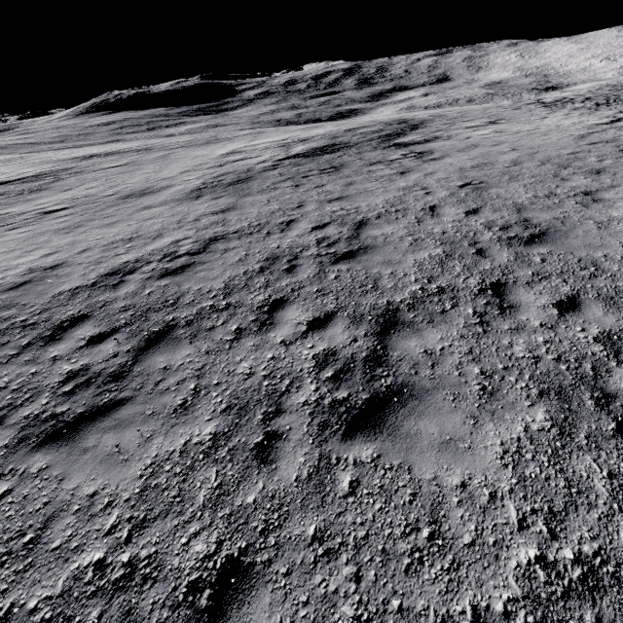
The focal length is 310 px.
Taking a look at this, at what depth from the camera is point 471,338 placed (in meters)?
4.82

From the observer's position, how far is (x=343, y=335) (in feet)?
17.0

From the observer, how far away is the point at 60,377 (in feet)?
16.8

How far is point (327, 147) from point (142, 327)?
56.3ft

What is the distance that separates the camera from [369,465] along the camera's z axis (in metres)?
3.51

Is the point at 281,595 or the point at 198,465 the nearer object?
the point at 281,595

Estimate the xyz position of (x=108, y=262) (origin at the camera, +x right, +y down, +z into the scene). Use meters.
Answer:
(-5.49, -1.33, 8.42)

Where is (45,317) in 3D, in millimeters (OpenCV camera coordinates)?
(-5626, 134, 6582)

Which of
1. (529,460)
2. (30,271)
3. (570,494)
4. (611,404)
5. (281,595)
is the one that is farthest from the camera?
(30,271)

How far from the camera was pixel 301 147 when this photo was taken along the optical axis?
2011 centimetres

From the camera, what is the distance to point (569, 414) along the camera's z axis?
372cm

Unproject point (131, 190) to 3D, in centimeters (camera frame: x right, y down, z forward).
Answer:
(-886, -598, 1537)

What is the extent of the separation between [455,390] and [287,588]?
2886 millimetres

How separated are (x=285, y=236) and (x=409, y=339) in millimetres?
4885

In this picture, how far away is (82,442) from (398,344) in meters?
4.64

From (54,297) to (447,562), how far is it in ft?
28.9

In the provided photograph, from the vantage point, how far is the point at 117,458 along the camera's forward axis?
3.91 m

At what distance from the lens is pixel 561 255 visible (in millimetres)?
6277

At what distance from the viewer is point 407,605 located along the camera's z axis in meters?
2.60

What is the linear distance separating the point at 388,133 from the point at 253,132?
1665 cm

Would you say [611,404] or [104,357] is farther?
[104,357]

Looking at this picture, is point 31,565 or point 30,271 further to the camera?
point 30,271

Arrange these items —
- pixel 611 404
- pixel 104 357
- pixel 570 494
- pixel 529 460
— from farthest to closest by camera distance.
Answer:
1. pixel 104 357
2. pixel 611 404
3. pixel 529 460
4. pixel 570 494
